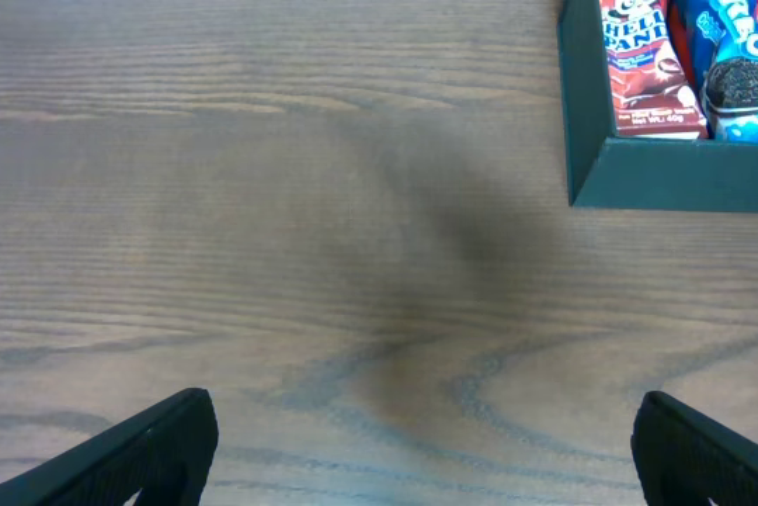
(1) Range to the blue Oreo pack (centimetres)? Reply in plain English.
Solution: From the look of it, the blue Oreo pack is 27.0 cm from the camera.
(2) Range to the box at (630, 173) (centimetres)? Reply in plain English.
Solution: From the look of it, the box is 28.0 cm from the camera.
(3) For the hand to aim right at the blue Oreo pack, up or down according to its camera? Reply in plain English.
Solution: For pointing at the blue Oreo pack, the required shift in the wrist image is up.
